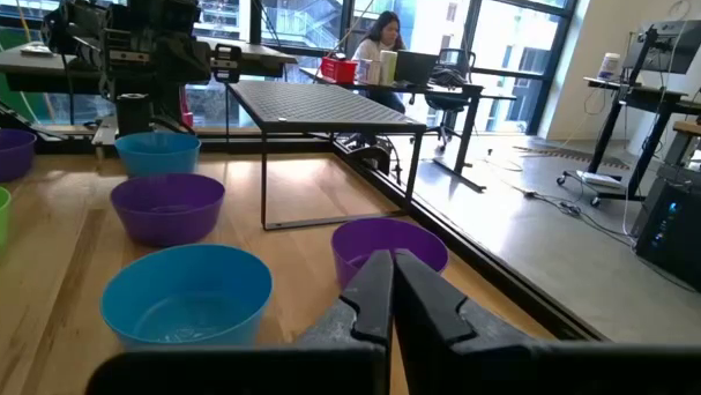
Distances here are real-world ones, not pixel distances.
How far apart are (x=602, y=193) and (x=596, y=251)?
94.1 centimetres

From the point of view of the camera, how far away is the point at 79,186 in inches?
20.31

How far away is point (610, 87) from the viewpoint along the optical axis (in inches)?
114.15

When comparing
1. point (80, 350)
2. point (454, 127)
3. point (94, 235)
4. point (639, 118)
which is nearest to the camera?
point (80, 350)

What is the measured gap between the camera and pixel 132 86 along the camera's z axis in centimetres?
61.9

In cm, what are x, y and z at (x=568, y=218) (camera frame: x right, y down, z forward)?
(160.4, 15.8, 270.5)

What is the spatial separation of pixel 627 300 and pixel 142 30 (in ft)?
7.408

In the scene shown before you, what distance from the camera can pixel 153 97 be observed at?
65.5 centimetres

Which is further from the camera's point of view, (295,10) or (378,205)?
(295,10)

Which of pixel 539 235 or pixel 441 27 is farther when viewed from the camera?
pixel 441 27

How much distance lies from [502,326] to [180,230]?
1.320 ft

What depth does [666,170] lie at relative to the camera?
2.340 metres

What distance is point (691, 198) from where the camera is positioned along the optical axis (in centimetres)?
208.7

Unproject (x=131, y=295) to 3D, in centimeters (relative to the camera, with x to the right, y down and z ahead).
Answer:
(-17.2, 7.7, 29.5)

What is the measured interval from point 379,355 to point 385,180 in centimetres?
59.2

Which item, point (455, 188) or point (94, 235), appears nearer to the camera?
point (94, 235)

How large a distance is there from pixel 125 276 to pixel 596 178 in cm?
373.0

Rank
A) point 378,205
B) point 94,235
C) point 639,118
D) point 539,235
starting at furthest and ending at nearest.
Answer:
point 639,118
point 539,235
point 378,205
point 94,235

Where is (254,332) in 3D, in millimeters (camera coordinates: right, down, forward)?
(-69, 97, 270)

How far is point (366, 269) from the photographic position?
0.295 ft

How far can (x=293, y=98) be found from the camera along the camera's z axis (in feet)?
1.840

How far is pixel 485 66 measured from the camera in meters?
4.262

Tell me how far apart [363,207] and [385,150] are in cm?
21.7
